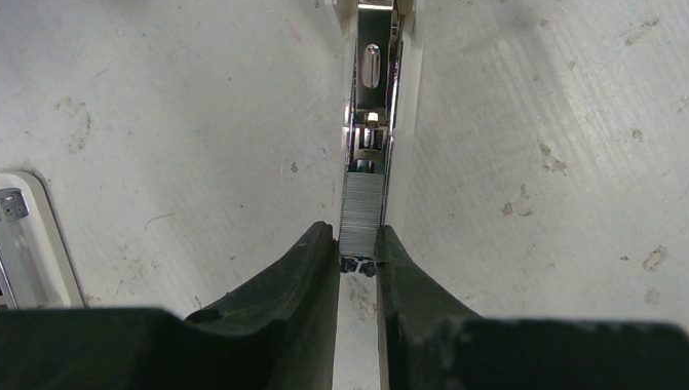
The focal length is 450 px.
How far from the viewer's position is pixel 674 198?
16.8cm

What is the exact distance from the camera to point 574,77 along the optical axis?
0.543 feet

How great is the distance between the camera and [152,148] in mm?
202

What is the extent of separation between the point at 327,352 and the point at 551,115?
12.6 cm

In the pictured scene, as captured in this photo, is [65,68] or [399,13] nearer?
[399,13]

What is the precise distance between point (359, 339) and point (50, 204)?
158mm

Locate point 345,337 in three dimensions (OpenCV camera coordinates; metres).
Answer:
(0.001, 0.065, 0.205)

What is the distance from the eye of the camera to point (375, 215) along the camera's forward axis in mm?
153

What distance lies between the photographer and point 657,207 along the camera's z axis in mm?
170

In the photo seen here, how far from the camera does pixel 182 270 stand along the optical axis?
0.695 ft

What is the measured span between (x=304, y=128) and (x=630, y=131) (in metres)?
0.131

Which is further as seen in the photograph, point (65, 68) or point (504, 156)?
point (65, 68)

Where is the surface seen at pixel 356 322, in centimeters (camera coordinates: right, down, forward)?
(0.6, 5.8, 20.2)

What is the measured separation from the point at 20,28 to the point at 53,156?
5.8 cm

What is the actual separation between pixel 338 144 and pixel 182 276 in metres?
0.097

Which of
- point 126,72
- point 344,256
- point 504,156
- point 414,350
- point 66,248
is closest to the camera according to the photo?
point 414,350

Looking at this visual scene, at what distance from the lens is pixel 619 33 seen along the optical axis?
160mm

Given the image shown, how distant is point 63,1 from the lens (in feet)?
0.640

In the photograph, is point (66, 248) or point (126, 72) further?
point (66, 248)

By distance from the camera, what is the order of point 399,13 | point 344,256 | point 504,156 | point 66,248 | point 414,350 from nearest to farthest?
1. point 414,350
2. point 399,13
3. point 344,256
4. point 504,156
5. point 66,248

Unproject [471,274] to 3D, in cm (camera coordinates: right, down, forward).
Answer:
(5.5, 3.4, 18.8)

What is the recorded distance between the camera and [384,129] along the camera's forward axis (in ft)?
0.496

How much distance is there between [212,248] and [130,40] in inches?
3.82
